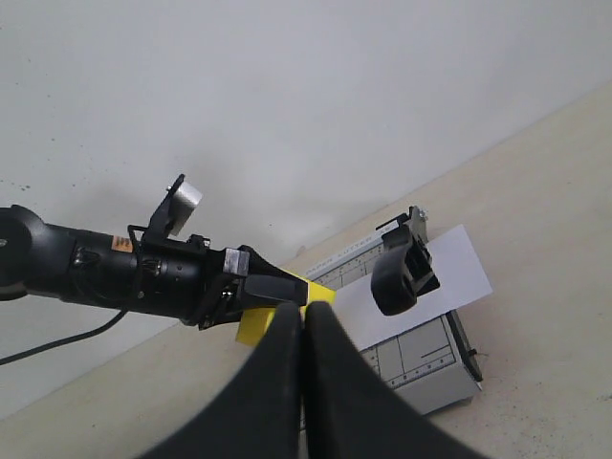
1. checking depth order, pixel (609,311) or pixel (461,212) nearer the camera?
Pixel (609,311).
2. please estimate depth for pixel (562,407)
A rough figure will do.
~0.31 metres.
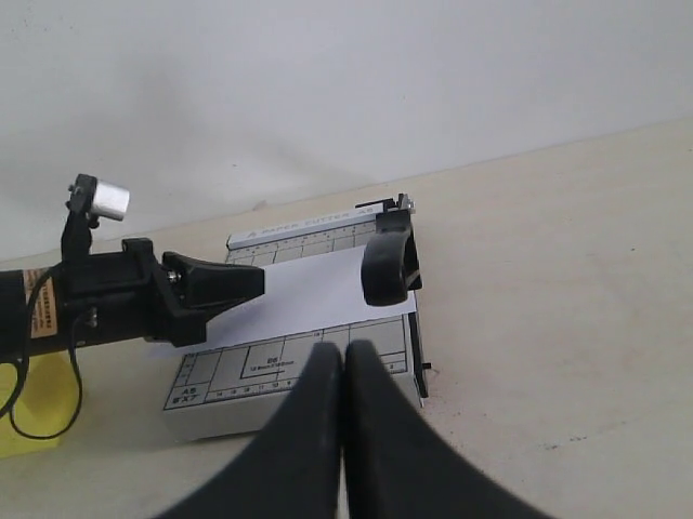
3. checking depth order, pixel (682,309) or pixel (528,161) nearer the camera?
Pixel (682,309).
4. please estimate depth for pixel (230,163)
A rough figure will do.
~0.66 metres.
